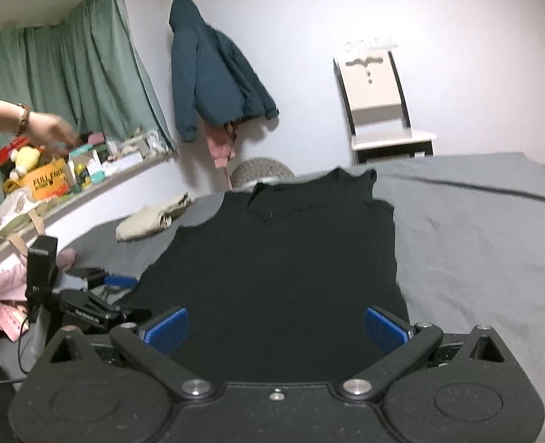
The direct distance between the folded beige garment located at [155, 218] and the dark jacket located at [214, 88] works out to 3.2 feet.
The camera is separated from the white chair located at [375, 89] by 4.4 feet.
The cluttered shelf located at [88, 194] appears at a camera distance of 3.0 feet.
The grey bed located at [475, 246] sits 0.7 feet from the camera.
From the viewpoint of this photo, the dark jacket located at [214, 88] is 4.2 feet away.
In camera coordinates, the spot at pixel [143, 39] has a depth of 4.0 feet.
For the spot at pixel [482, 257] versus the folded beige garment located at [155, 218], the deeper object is the folded beige garment located at [155, 218].
